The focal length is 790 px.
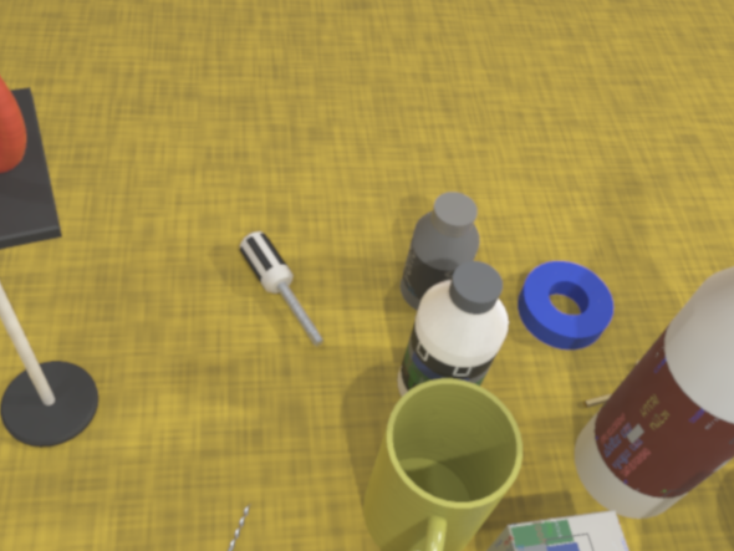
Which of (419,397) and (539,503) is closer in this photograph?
(419,397)

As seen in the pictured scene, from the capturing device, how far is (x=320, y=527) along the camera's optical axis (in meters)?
0.501

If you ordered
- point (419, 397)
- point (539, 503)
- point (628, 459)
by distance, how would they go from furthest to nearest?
point (539, 503)
point (628, 459)
point (419, 397)

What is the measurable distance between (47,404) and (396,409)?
9.60 inches

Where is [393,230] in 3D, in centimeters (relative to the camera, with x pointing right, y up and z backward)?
(2.2, 3.7, -64.8)

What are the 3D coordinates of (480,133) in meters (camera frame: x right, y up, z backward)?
(0.105, 0.131, -0.726)

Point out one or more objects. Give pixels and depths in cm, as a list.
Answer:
- bottle (439, 245): 54.5 cm
- screwdriver (275, 276): 58.1 cm

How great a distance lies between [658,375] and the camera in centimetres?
43.3

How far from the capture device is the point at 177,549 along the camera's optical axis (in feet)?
1.587

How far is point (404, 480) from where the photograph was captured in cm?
40.6

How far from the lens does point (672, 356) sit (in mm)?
419

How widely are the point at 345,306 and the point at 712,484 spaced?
0.291 m

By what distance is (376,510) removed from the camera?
1.543 ft

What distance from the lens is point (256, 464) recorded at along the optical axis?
1.707 ft

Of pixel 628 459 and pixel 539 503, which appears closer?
pixel 628 459

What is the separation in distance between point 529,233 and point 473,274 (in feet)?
0.696

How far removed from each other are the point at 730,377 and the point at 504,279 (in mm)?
262

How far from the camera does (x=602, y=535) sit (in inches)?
17.39
